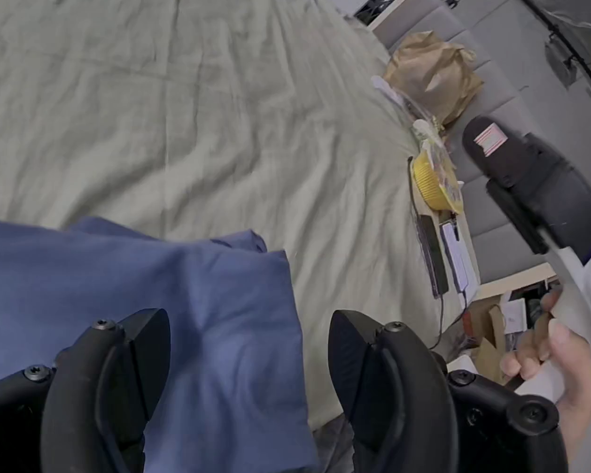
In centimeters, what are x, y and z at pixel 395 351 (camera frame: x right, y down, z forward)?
(3.2, 3.7, 7.8)

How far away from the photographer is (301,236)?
0.28 metres

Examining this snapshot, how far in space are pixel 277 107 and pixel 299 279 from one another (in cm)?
22.2

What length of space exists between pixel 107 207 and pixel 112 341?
136 millimetres

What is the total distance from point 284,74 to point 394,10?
98.2 cm

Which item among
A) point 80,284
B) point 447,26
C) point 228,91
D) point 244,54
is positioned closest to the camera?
point 80,284

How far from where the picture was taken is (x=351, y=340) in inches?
3.97

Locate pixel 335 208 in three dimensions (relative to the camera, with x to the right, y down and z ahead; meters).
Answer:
(0.051, -0.035, 0.337)

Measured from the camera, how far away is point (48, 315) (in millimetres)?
110

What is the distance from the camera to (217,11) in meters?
0.31

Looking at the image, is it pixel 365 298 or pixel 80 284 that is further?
pixel 365 298

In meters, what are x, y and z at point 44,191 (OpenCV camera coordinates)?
(-0.176, -0.025, 0.130)

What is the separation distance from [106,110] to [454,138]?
925 millimetres

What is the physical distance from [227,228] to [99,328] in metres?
0.16

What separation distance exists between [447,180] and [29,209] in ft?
2.35

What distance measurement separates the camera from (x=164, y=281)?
0.549 feet

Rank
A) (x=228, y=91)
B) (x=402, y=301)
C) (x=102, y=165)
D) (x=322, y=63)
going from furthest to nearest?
(x=322, y=63) → (x=402, y=301) → (x=228, y=91) → (x=102, y=165)

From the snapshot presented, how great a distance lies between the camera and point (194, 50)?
0.847 ft

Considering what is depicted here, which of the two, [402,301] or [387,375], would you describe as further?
[402,301]

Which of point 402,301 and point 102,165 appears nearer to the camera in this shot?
point 102,165

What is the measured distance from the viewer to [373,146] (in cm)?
47.3

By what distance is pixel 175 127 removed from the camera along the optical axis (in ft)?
0.71

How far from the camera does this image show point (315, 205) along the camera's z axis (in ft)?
1.03
